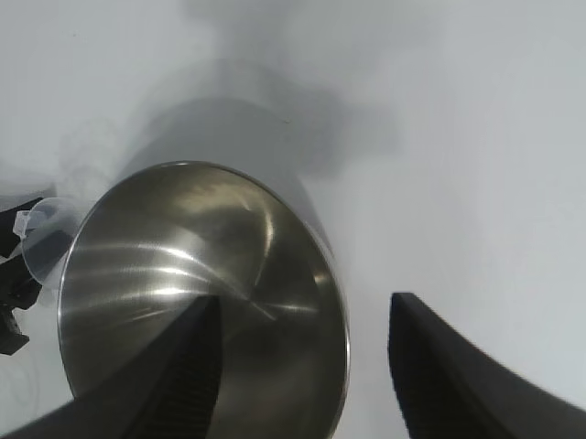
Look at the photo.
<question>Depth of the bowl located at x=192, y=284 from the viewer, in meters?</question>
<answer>It's roughly 0.365 m from the lens.</answer>
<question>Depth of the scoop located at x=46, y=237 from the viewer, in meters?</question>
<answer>It's roughly 0.416 m from the lens.</answer>
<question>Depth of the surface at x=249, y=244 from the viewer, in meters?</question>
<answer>It's roughly 0.356 m from the lens.</answer>
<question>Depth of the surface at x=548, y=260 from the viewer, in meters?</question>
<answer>It's roughly 0.305 m from the lens.</answer>
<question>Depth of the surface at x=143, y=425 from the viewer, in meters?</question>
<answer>It's roughly 0.067 m from the lens.</answer>
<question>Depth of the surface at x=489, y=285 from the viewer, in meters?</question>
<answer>It's roughly 0.314 m from the lens.</answer>
